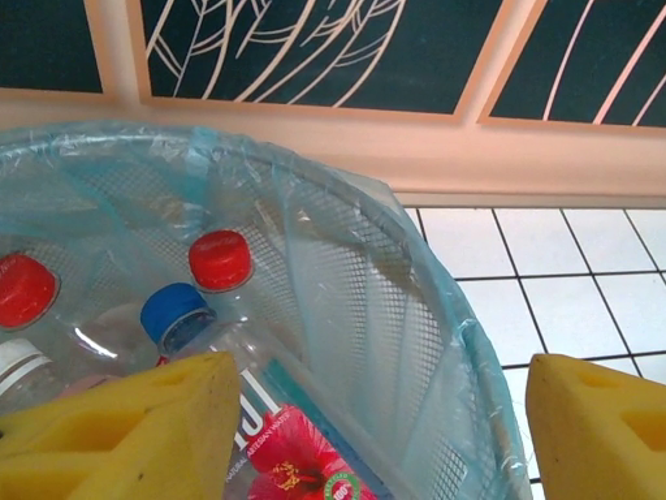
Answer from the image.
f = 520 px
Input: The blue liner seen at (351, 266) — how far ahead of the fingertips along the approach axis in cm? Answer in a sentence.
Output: The along-axis distance from the fingertips to the blue liner seen at (351, 266) works out to 13.6cm.
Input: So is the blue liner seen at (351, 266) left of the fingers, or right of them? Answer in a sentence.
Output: To bring the tool in line with the blue liner seen at (351, 266), nudge it left.
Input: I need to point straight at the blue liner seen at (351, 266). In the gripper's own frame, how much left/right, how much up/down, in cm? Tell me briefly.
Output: Move 1.3cm left and 7.0cm down.
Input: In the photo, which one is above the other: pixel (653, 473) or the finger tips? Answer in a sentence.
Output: In the photo, the finger tips are above pixel (653, 473).
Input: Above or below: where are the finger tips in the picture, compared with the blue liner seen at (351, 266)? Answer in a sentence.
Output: The finger tips appear below the blue liner seen at (351, 266) in the picture.
